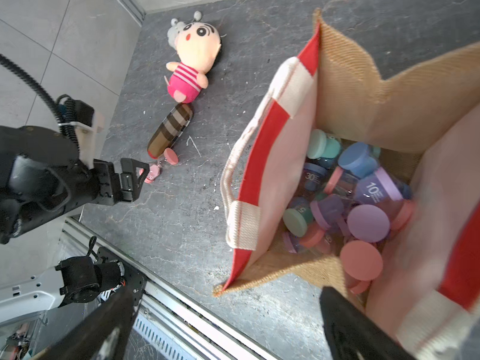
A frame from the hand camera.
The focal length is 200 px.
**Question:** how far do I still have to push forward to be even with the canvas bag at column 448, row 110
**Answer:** 0.124 m or so.

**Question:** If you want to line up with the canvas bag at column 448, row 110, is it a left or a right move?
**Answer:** For the canvas bag at column 448, row 110, it's right.

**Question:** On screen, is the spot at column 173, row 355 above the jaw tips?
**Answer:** No.

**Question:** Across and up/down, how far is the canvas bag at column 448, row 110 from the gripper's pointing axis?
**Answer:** Go 0.192 m right and 0.060 m up.

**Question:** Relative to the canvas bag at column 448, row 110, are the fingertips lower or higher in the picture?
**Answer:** In the picture, the fingertips appear lower than the canvas bag at column 448, row 110.

